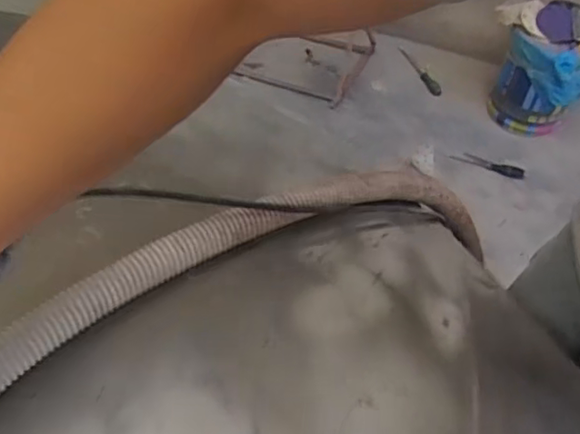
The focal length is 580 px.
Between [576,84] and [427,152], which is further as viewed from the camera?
[427,152]

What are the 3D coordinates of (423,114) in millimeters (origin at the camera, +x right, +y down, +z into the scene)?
(466, -358, 2026)

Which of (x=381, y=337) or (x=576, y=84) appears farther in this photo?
(x=576, y=84)

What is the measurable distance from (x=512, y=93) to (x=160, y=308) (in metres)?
1.613

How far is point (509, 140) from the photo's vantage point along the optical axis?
180.3cm

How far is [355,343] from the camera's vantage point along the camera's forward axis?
50.6cm

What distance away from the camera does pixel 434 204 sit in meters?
0.720

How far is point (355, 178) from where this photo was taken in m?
0.615

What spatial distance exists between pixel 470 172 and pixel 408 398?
57.49 inches

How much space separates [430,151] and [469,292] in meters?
1.320

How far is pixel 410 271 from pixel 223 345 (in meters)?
0.208

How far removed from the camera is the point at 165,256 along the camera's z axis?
504 millimetres

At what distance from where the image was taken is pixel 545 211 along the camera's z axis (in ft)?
5.728

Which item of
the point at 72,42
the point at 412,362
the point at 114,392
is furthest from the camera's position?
the point at 412,362

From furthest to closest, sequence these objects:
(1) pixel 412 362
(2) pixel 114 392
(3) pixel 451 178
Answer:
1. (3) pixel 451 178
2. (1) pixel 412 362
3. (2) pixel 114 392

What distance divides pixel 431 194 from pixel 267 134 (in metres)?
0.212

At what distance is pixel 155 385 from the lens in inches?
17.97

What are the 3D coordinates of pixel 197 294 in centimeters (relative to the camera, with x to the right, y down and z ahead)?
(-8.2, 6.9, 51.2)

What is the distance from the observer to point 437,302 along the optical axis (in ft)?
1.837

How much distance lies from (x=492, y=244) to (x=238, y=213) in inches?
54.19

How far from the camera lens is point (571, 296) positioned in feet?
2.258

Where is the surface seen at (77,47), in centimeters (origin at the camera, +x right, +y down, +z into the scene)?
(-9.2, -7.4, 25.2)
